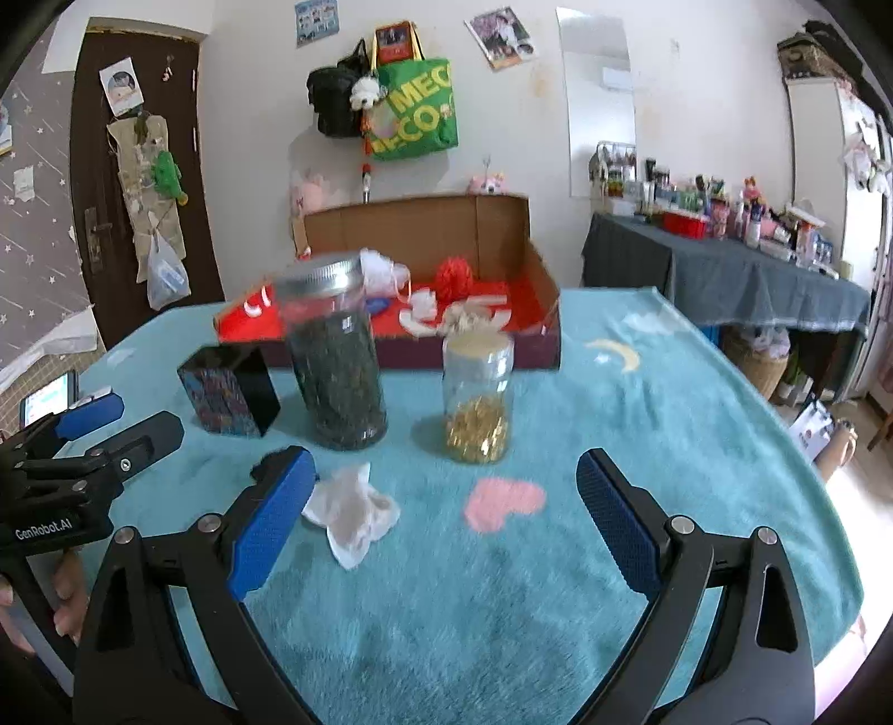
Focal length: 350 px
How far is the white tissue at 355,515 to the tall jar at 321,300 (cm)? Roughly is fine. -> 12 cm
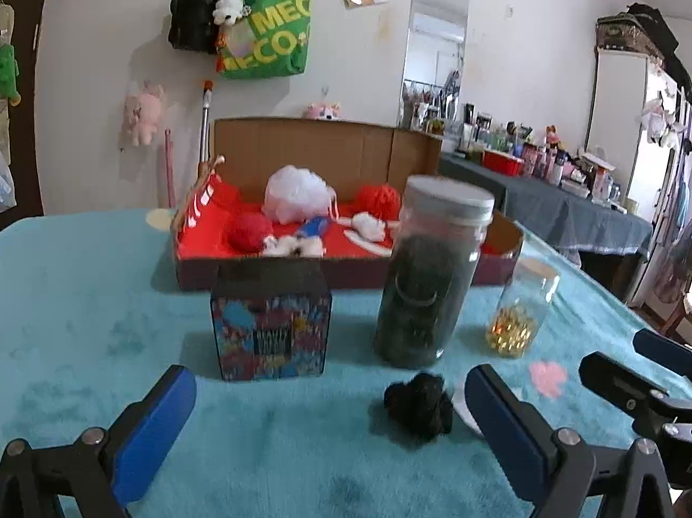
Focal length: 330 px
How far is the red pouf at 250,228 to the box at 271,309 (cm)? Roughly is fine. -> 19 cm
